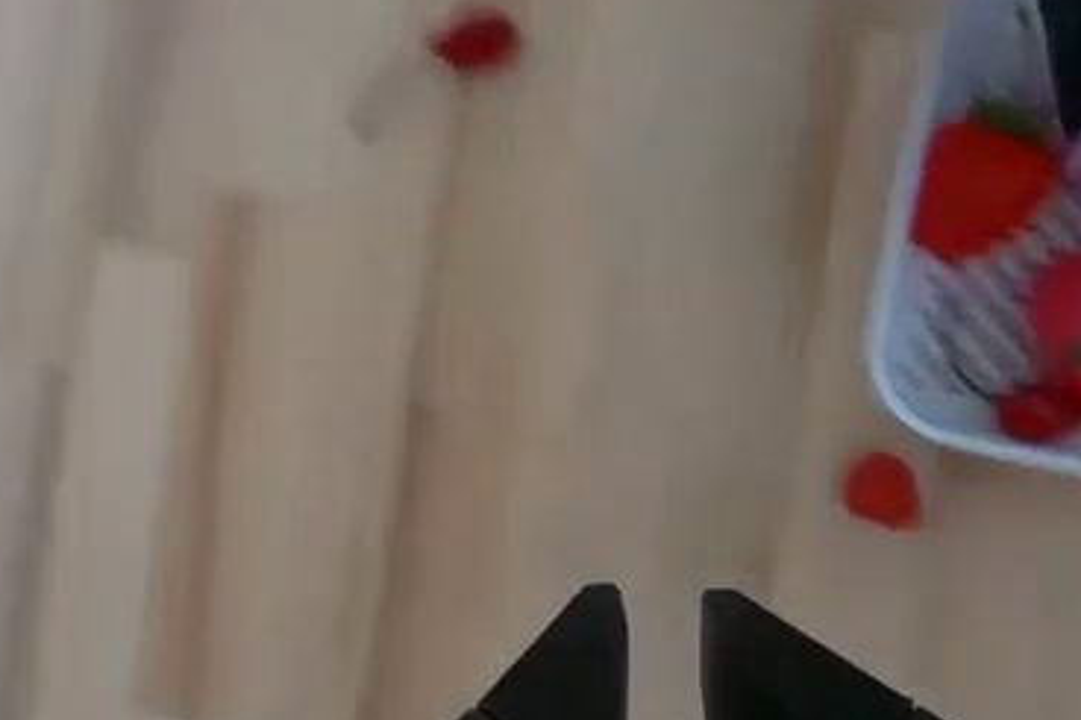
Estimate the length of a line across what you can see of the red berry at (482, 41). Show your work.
Actual size ≈ 3.4 cm
Edges: (427, 41), (521, 41)
Apparent size = 521 − 427 = 94 px
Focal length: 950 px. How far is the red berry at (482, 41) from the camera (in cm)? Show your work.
Depth = focal length × actual size / apparent size = 950 × 3.4 / 94 = 34.4 cm
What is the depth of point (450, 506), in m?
0.345
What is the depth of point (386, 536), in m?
0.349
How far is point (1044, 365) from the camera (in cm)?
31.0
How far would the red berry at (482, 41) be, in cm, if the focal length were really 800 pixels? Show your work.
Depth = focal length × actual size / apparent size = 800 × 3.4 / 94 = 28.9 cm
